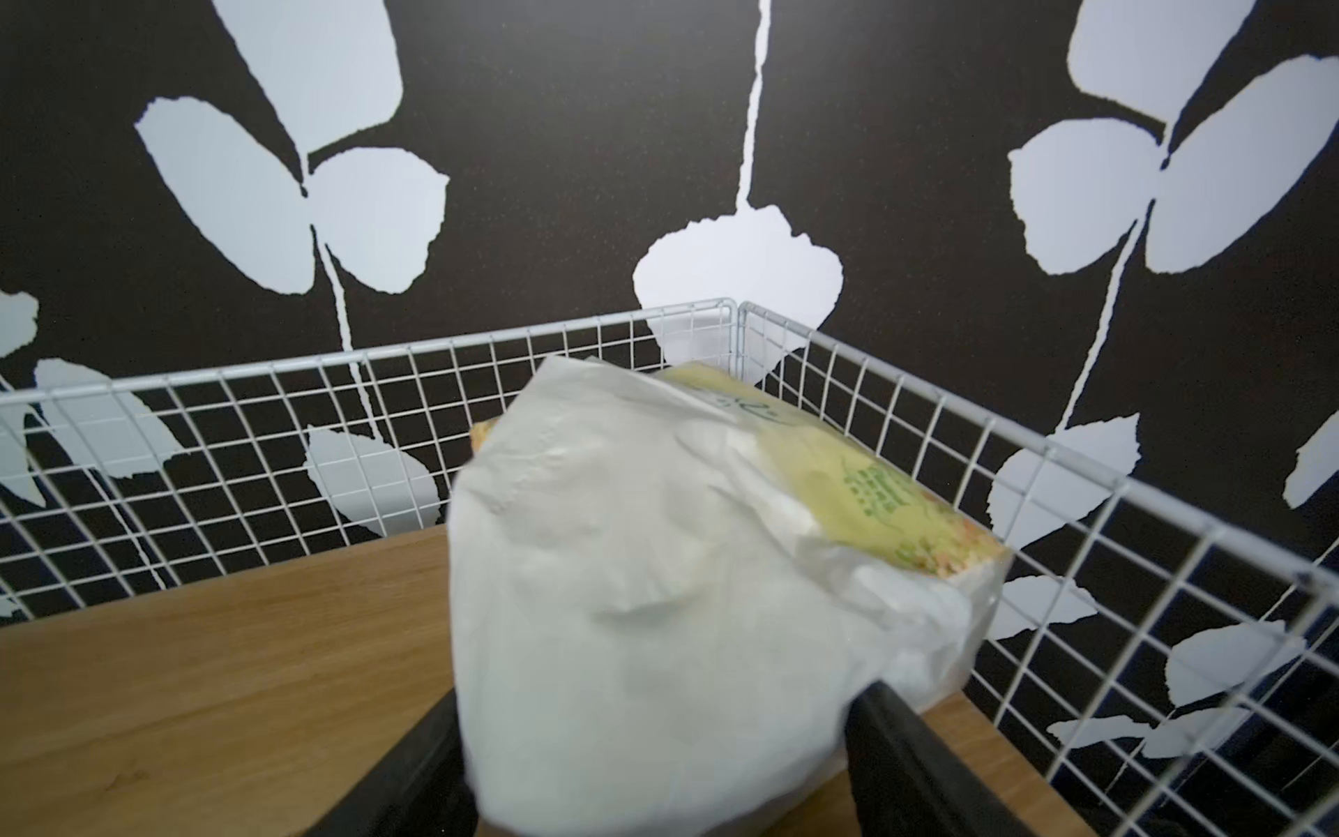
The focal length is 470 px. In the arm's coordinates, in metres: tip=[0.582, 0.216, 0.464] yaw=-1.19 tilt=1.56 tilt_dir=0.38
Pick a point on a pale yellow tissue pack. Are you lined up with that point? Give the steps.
Pale yellow tissue pack: at (653, 580)
Going straight down, the gripper lands at: (665, 697)
Error right in the picture ≈ -0.001 m
Error up in the picture ≈ 0.002 m
Picture right, in the arm's axes = (cos(yaw), sin(yaw)) = (cos(-1.19), sin(-1.19)) = (0.372, -0.928)
Picture up, in the arm's axes = (-sin(yaw), cos(yaw)) = (0.928, 0.372)
Move = error right × picture right + error up × picture up = -0.001 × (0.372, -0.928) + 0.002 × (0.928, 0.372) = (0.001, 0.002) m
Target = tip + move = (0.582, 0.216) + (0.001, 0.002) = (0.583, 0.218) m
Distance to move = √(0.001² + 0.002²) = 0.002 m
Lined up (within 0.02 m)? 0.002 < 0.02, so yes
